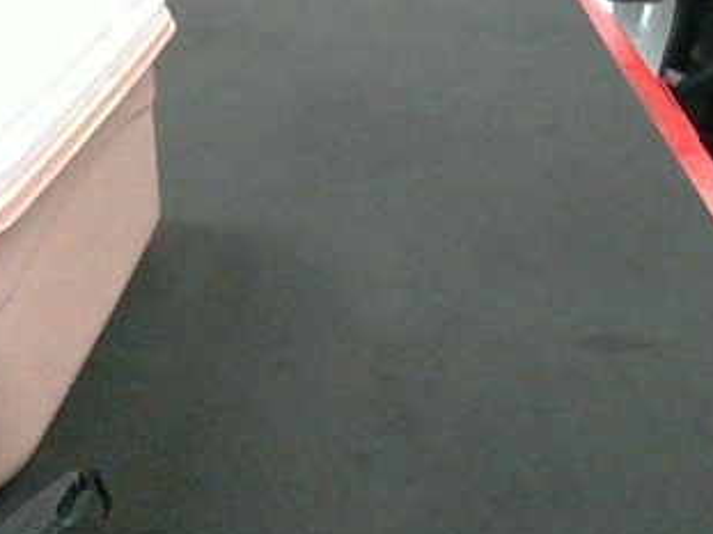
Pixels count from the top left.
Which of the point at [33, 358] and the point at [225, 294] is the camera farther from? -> The point at [225, 294] is farther.
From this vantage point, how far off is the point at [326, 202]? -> Around 66 cm.
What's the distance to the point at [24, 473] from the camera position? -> About 42 cm from the camera.
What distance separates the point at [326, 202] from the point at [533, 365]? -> It's about 23 cm.
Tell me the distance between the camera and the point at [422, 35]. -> Looks like 102 cm.
